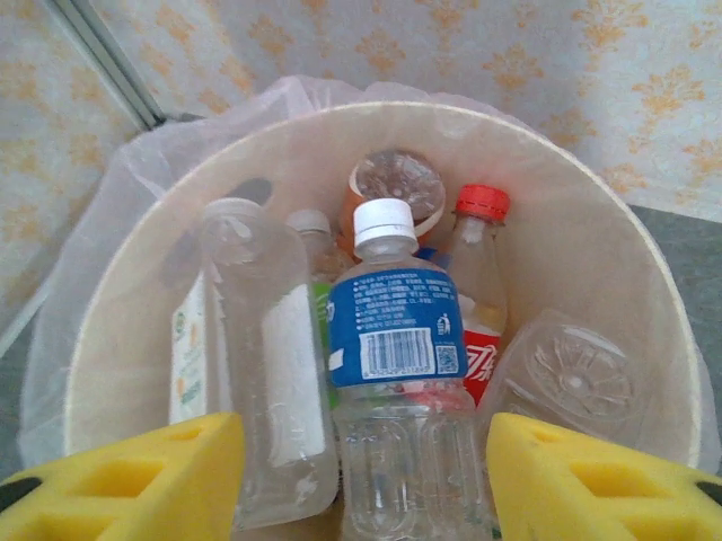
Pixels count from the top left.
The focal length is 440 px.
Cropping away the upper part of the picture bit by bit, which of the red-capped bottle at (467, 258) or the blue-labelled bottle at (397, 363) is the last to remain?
the blue-labelled bottle

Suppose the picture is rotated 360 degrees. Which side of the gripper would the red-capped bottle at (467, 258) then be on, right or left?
right

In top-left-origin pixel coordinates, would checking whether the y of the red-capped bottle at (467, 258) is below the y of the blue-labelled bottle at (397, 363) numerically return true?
yes

